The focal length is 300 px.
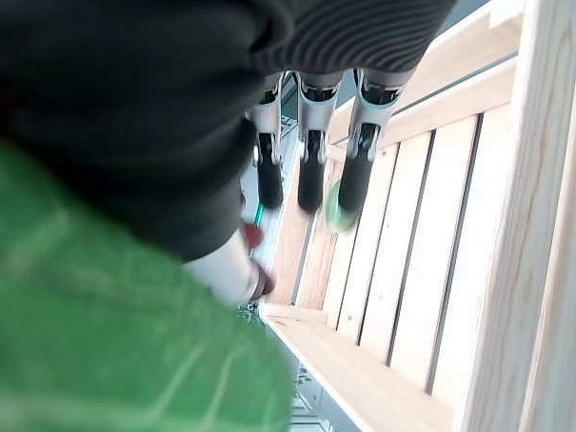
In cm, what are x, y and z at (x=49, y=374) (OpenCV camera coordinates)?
(-4.8, 3.2, 5.6)

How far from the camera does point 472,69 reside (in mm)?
318

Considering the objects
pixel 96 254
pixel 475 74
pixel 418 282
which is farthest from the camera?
pixel 418 282

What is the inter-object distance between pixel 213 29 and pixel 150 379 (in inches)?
3.08

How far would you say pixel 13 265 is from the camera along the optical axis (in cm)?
5.9

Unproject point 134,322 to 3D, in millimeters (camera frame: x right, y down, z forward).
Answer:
(-39, 27, 74)

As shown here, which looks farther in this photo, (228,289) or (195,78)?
(228,289)

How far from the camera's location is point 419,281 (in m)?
0.403

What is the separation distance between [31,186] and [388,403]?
353 millimetres

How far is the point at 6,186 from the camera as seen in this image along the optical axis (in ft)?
0.205

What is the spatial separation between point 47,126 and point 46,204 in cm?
2.0

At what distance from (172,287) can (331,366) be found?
13.54 inches

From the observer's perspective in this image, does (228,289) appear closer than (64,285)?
No

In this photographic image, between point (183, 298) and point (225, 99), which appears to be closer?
point (225, 99)

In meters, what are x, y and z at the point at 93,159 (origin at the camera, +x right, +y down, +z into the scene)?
(-0.041, -0.012, 0.063)

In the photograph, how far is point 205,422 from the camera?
0.260 feet

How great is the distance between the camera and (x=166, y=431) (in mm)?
71

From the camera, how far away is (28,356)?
0.055 m

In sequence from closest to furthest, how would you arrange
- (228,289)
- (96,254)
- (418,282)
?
1. (96,254)
2. (228,289)
3. (418,282)

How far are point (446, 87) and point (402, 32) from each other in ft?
1.095

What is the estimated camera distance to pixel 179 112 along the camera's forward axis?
0.061 meters

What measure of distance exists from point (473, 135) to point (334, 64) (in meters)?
0.378

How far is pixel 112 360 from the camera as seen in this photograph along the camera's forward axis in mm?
67
